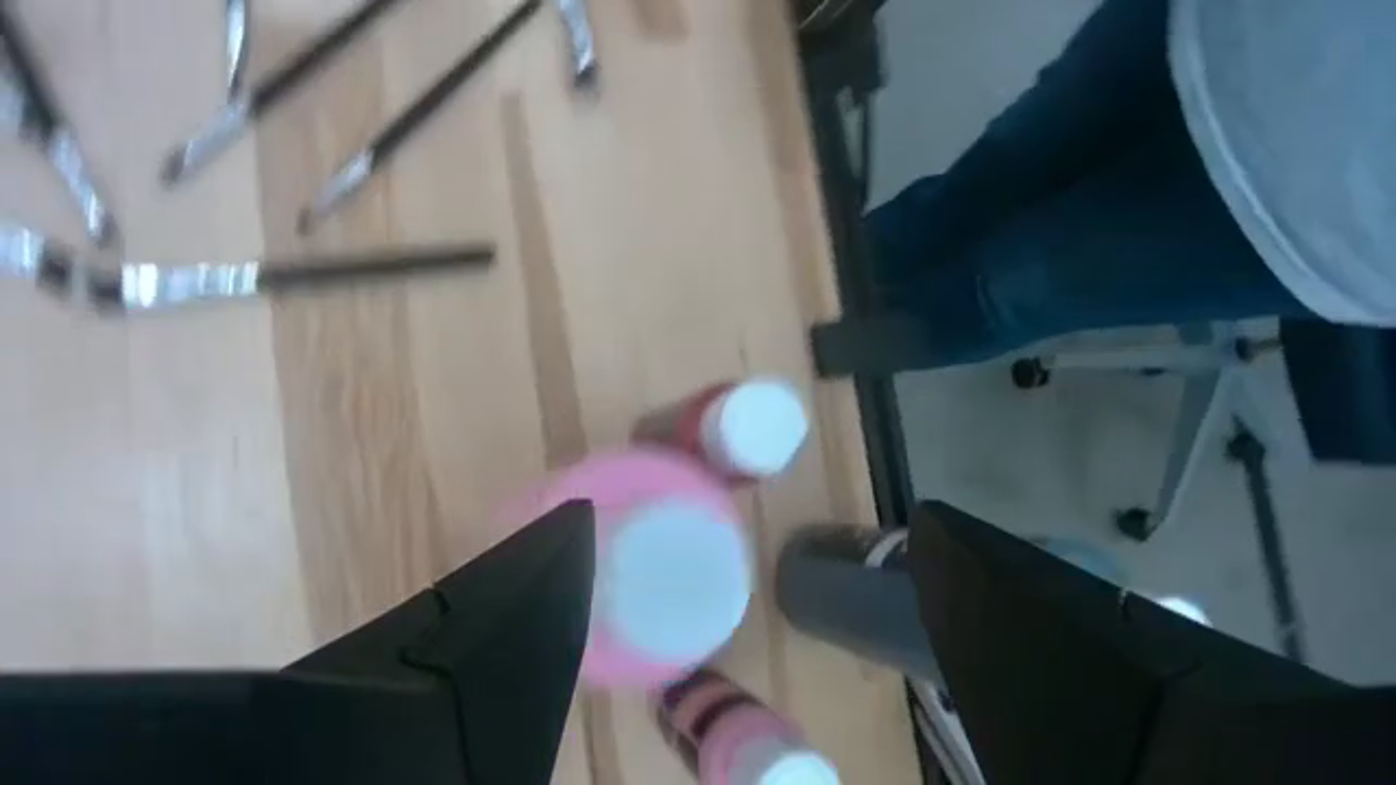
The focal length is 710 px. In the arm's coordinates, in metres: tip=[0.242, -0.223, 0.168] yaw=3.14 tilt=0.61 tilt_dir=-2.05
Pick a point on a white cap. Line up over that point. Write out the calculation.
White cap: at (672, 572)
Where the gripper would land: (726, 524)
Error right in the image: about -0.010 m
Error up in the image: about -0.008 m
Image right, in the arm's axes = (cos(yaw), sin(yaw)) = (cos(3.14), sin(3.14)) = (-1.000, 0.002)
Image up, in the arm's axes = (-sin(yaw), cos(yaw)) = (-0.002, -1.000)
Move = error right * image right + error up * image up = -0.010 * (-1.000, 0.002) + (-0.008) * (-0.002, -1.000) = (0.010, 0.008) m
Target = tip + move = (0.242, -0.223) + (0.010, 0.008) = (0.252, -0.215) m
Length of the move = sqrt(0.010^2 + 0.008^2) = 0.013 m
Already lined up (within 0.02 m)? 0.013 < 0.02, so yes
